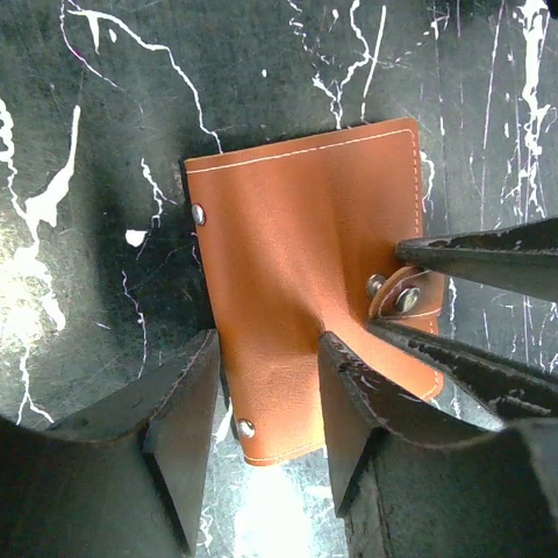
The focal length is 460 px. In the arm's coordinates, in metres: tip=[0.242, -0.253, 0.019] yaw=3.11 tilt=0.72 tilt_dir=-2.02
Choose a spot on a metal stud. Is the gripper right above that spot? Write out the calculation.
Metal stud: at (199, 217)
Going straight down, the gripper lands at: (266, 342)
Gap right in the picture ≈ -0.021 m
Gap up in the picture ≈ 0.040 m
Picture right, in the arm's axes = (cos(yaw), sin(yaw)) = (cos(3.11), sin(3.11)) = (-1.000, 0.032)
Picture up, in the arm's axes = (-sin(yaw), cos(yaw)) = (-0.032, -1.000)
Move = gap right · picture right + gap up · picture up = -0.021 · (-1.000, 0.032) + 0.040 · (-0.032, -1.000) = (0.020, -0.041) m
Target = tip + move = (0.242, -0.253) + (0.020, -0.041) = (0.262, -0.294) m
Length of the move = √(0.020² + (-0.041)²) = 0.046 m
Lined up (within 0.02 m)? 0.046 ≥ 0.02, so no
